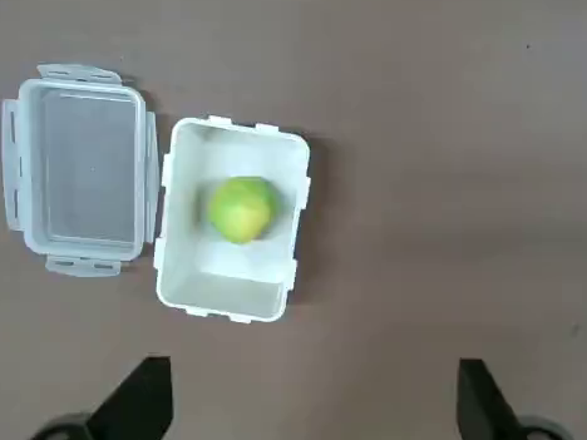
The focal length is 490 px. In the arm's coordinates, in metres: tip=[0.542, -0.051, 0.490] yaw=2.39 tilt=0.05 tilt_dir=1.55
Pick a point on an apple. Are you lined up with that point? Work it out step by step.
Apple: at (242, 211)
Spot straight below the gripper: (330, 186)
Gap right in the picture ~ -0.104 m
Gap up in the picture ~ -0.022 m
Picture right, in the arm's axes = (cos(yaw), sin(yaw)) = (cos(2.39), sin(2.39)) = (-0.731, 0.683)
Picture up, in the arm's axes = (-sin(yaw), cos(yaw)) = (-0.683, -0.731)
Move = gap right * picture right + gap up * picture up = -0.104 * (-0.731, 0.683) + (-0.022) * (-0.683, -0.731) = (0.091, -0.055) m
Goal = tip + move = (0.542, -0.051) + (0.091, -0.055) = (0.633, -0.106) m
Length of the move = sqrt(0.091**2 + (-0.055)**2) = 0.106 m
Lined up (within 0.02 m)? 0.106 >= 0.02, so no
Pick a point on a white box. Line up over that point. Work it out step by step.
White box: at (231, 310)
Spot straight below the gripper: (330, 186)
Gap right in the picture ~ -0.116 m
Gap up in the picture ~ -0.135 m
Picture right, in the arm's axes = (cos(yaw), sin(yaw)) = (cos(2.39), sin(2.39)) = (-0.731, 0.683)
Picture up, in the arm's axes = (-sin(yaw), cos(yaw)) = (-0.683, -0.731)
Move = gap right * picture right + gap up * picture up = -0.116 * (-0.731, 0.683) + (-0.135) * (-0.683, -0.731) = (0.177, 0.019) m
Goal = tip + move = (0.542, -0.051) + (0.177, 0.019) = (0.719, -0.032) m
Length of the move = sqrt(0.177**2 + 0.019**2) = 0.178 m
Lined up to begin with (within 0.02 m)? 0.178 >= 0.02, so no
